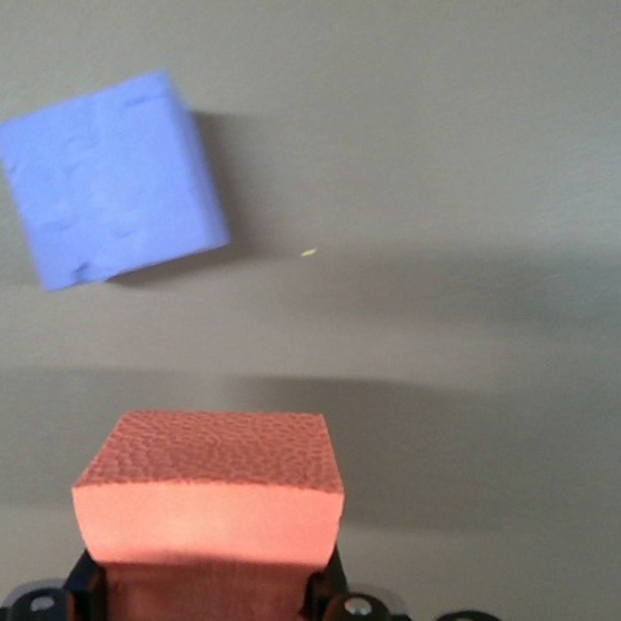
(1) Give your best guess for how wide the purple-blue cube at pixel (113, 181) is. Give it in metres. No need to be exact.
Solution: 0.07 metres
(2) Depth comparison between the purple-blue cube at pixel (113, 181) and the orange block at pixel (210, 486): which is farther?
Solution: the purple-blue cube
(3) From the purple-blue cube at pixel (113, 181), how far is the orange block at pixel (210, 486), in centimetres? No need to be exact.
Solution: 11 centimetres
